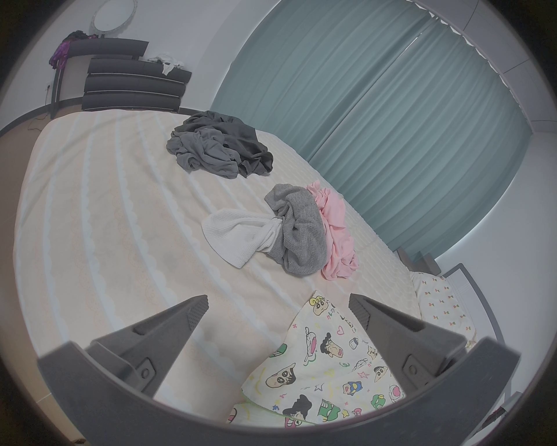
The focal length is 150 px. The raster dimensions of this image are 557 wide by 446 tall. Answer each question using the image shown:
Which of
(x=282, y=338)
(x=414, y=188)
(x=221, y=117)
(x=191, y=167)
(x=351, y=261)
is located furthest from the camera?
(x=414, y=188)

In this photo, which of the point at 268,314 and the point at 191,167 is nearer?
the point at 268,314

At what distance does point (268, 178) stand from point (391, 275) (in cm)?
81.1

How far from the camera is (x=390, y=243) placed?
1.346 meters

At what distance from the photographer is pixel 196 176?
1.103 feet

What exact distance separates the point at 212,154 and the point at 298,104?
4.712ft

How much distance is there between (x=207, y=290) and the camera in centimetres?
19.5

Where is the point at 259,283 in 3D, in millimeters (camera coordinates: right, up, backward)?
(-33, -106, -253)

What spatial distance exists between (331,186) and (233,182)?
0.881 metres

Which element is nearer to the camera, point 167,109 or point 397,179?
point 397,179

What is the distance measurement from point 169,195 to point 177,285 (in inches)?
6.97

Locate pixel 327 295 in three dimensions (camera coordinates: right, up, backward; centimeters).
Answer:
(11.9, -17.2, -32.6)

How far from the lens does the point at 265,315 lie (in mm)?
219

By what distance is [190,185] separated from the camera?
12.00 inches

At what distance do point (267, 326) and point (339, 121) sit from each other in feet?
5.073

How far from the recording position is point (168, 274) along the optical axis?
0.175 meters

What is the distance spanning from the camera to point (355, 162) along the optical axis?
4.068ft

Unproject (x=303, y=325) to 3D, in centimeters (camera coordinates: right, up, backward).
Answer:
(4.6, -18.1, -23.1)

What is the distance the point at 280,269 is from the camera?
0.986 feet

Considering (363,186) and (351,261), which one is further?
(363,186)

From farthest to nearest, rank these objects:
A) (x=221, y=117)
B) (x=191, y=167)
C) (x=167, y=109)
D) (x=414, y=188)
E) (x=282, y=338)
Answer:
(x=167, y=109) > (x=414, y=188) > (x=221, y=117) > (x=191, y=167) > (x=282, y=338)

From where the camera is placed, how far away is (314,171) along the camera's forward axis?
1.104 meters

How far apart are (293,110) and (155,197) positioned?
5.291 feet
